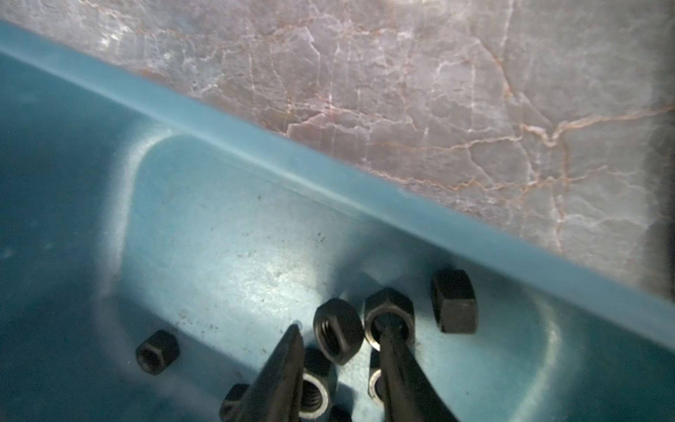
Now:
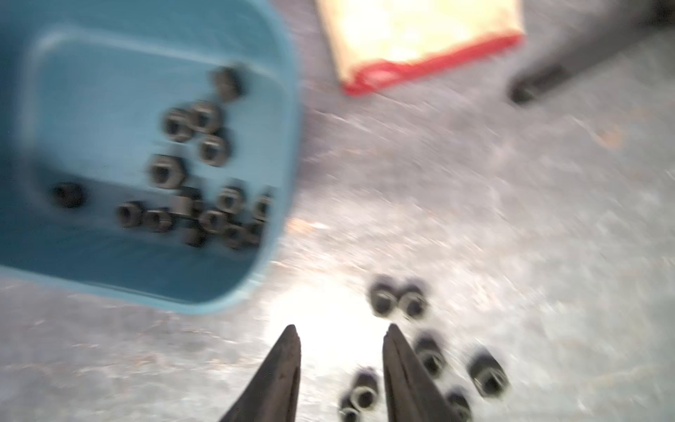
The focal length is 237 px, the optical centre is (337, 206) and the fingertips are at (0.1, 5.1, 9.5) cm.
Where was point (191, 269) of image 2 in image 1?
out of view
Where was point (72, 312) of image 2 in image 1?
out of view
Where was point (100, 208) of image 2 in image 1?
[194, 373]
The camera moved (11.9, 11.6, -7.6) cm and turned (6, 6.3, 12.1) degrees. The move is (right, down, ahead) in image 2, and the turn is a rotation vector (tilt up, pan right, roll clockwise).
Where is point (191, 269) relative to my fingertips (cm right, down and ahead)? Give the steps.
In image 1: out of view, so can't triangulate
Depth by eye ≈ 16.7 cm
Right of the camera ≈ -10.3 cm
Down from the camera ≈ 4.1 cm
From the fingertips = (right, down, depth) - fingertips = (-10.3, 4.1, 16.7) - (0.1, 5.1, 9.5) = (-10.4, -1.0, 7.2) cm
Would the fingertips close on that exact spot? no
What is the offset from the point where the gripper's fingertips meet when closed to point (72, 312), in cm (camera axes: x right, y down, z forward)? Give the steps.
In image 1: out of view, so can't triangulate
Depth by eye ≈ 20.2 cm
Right of the camera ≈ -22.7 cm
Down from the camera ≈ 8.4 cm
From the fingertips = (right, down, depth) - fingertips = (-22.7, 8.4, 20.2) - (0.1, 5.1, 9.5) = (-22.8, 3.3, 10.7) cm
Would the fingertips close on that exact spot? no
